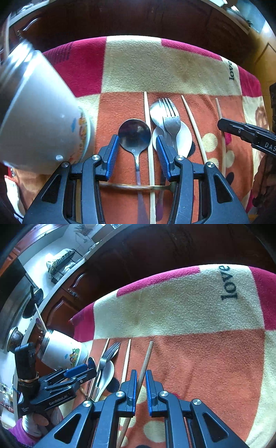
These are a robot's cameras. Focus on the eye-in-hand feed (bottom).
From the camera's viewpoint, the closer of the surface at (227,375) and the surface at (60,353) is the surface at (227,375).
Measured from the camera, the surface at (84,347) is 0.266 metres away.
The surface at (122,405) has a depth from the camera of 0.073 metres.
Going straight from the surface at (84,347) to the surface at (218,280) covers 0.320 metres.
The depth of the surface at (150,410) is 0.068 metres.
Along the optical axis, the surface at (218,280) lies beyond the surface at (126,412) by 0.021 metres.
